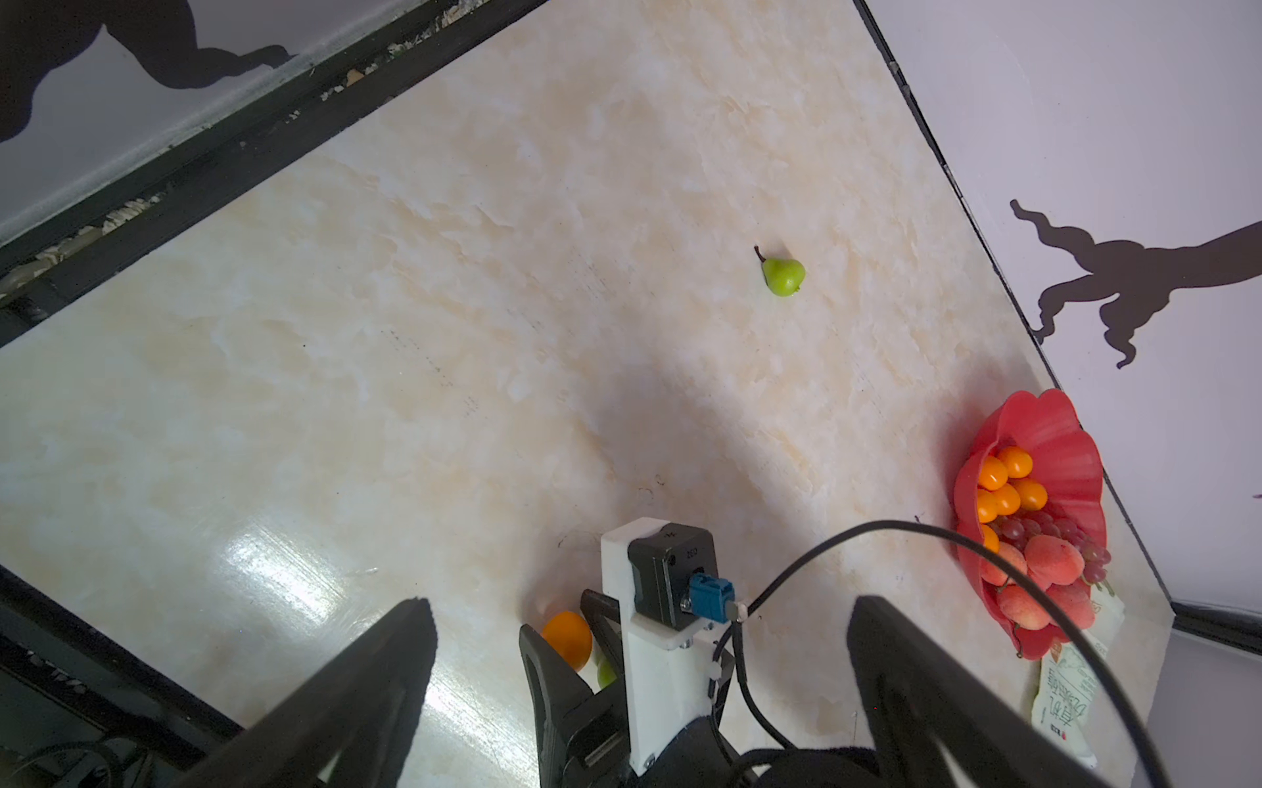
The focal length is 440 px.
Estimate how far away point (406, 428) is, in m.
0.26
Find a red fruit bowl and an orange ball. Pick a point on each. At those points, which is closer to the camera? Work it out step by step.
Red fruit bowl: pixel (1036, 422), depth ≈ 48.8 cm
Orange ball: pixel (567, 633), depth ≈ 27.2 cm
Depths: 27.2 < 48.8
Answer: orange ball
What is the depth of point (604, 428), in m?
0.31
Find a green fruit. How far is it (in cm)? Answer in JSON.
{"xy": [782, 272], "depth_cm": 36.0}
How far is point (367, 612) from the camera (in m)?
0.25
